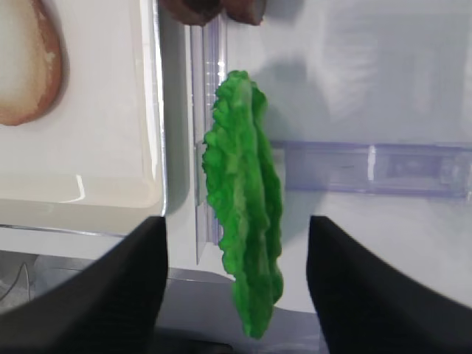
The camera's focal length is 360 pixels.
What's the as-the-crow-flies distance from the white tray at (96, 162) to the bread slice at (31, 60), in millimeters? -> 77 millimetres.
